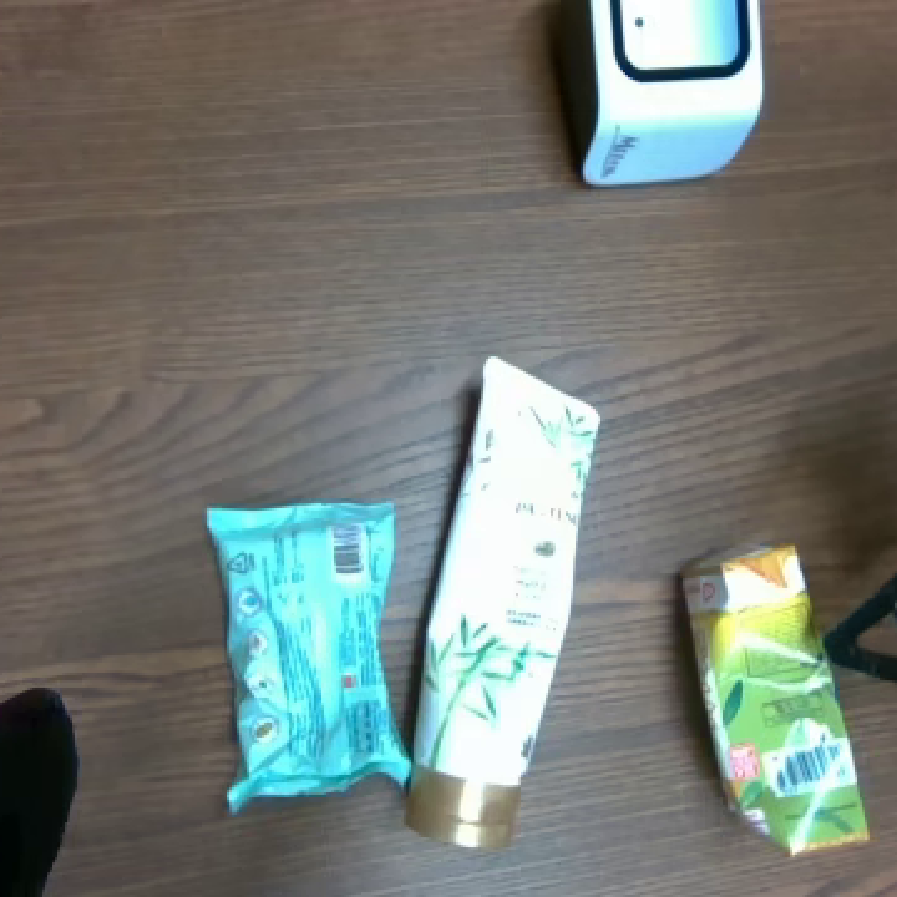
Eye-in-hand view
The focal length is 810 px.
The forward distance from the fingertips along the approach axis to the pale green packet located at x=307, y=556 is 0.235 metres.
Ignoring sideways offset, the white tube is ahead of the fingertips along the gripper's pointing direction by 0.224 metres.
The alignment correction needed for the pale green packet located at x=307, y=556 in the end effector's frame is 0.079 metres to the left and 0.131 metres down.
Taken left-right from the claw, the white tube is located 0.007 metres to the right.
